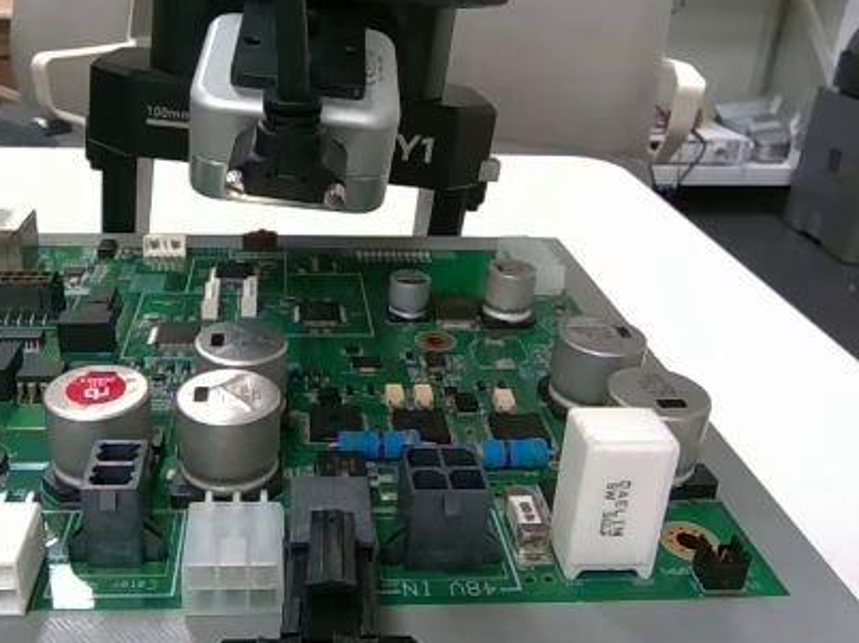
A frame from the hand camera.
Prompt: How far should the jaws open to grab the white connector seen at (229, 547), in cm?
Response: 1.4cm

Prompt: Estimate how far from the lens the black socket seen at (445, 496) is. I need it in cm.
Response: 11.8cm

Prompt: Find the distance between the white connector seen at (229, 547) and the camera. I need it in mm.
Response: 115mm

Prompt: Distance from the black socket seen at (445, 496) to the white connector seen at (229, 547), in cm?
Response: 3.1cm

